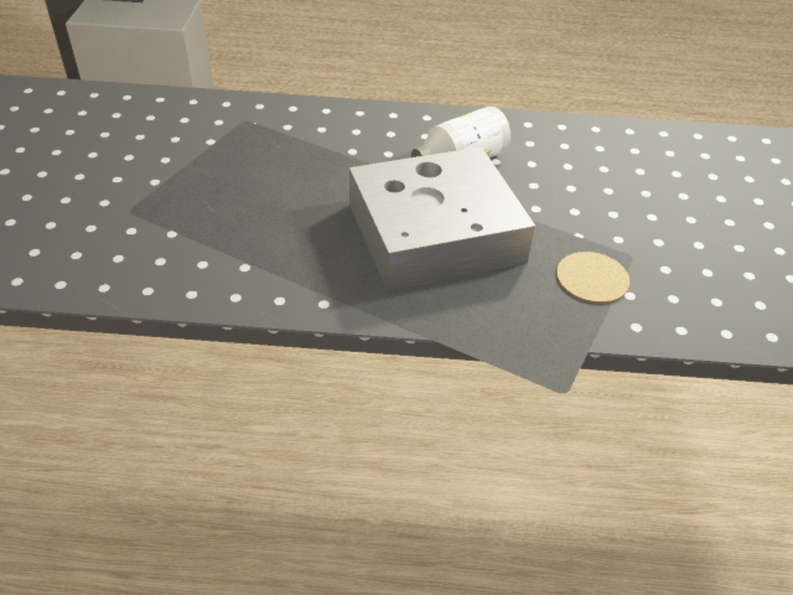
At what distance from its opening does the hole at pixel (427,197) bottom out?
7 mm
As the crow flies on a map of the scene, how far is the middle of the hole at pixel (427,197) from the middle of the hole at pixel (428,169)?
58 mm
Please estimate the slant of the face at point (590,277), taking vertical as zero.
90°
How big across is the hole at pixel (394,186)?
26 mm
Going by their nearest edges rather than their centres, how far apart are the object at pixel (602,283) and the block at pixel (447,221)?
37 mm
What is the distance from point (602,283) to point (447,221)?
202 mm
